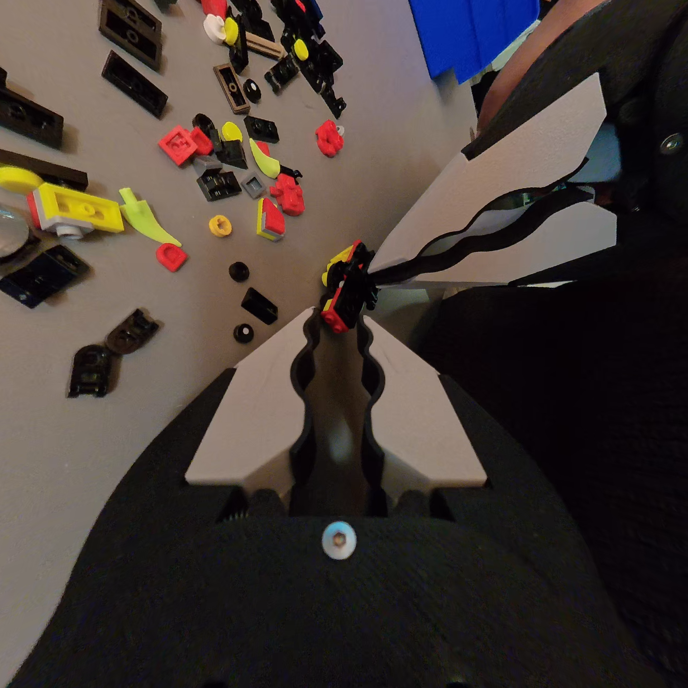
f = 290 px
[request] Compare the depth of pixel x=418, y=180 and pixel x=276, y=417; which is closer to the camera?
[reply] Pixel x=276, y=417.
[request] Compare the depth of pixel x=113, y=387 and pixel x=400, y=670; which is closer to the camera?
[reply] Pixel x=400, y=670.
[request] Compare the depth of pixel x=466, y=265 and pixel x=9, y=320; which is closer to the camera?
[reply] Pixel x=9, y=320.
